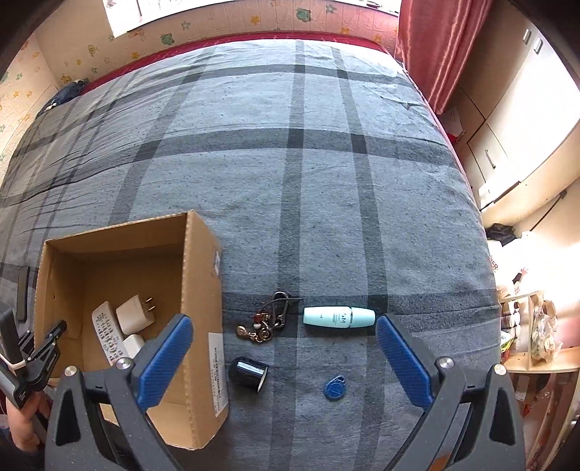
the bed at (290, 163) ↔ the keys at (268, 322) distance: 24.8 cm.
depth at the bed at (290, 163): 34.7 cm.
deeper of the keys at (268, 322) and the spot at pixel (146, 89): The spot at pixel (146, 89).
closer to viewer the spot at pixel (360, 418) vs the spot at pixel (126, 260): The spot at pixel (360, 418).
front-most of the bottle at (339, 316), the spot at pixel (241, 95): The bottle at (339, 316).
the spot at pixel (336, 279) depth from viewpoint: 28.2 cm.
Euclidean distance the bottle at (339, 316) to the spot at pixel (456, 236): 24.9 cm.
